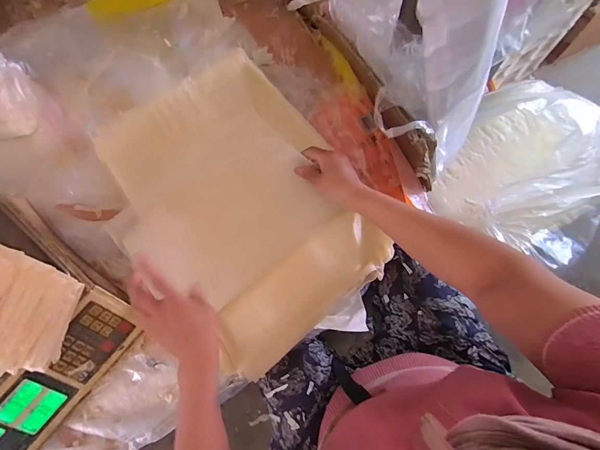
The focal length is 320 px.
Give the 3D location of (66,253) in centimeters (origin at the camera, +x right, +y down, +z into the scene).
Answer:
(-35.3, 4.4, 48.6)

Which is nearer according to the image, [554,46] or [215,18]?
[215,18]

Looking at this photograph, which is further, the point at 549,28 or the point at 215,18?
the point at 549,28

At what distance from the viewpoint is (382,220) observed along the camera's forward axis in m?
0.447

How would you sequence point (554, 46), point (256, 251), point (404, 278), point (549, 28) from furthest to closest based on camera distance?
point (554, 46), point (549, 28), point (404, 278), point (256, 251)

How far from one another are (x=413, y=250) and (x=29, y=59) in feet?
2.797

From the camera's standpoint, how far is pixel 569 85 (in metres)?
1.471

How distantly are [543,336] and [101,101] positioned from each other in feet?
2.528

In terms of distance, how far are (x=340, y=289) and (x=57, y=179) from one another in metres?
0.537

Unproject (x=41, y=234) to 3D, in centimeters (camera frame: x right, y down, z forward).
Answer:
(-39.7, 1.6, 49.5)

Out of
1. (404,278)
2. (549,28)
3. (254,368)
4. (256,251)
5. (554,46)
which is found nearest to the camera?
(254,368)

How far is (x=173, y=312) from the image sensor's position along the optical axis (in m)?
0.401

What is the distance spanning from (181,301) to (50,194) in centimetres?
37.2

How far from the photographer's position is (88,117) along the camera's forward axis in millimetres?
622

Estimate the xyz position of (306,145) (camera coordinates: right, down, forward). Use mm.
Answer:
(11, -134, 542)

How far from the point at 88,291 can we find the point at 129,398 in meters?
0.177

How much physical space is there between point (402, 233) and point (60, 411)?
21.87 inches

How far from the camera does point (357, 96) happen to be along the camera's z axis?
646mm

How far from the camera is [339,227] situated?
516 mm

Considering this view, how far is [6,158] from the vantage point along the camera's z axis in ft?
2.017

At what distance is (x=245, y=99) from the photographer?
0.600 m

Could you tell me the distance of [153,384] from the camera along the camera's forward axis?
485mm

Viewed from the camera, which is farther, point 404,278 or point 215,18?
point 215,18
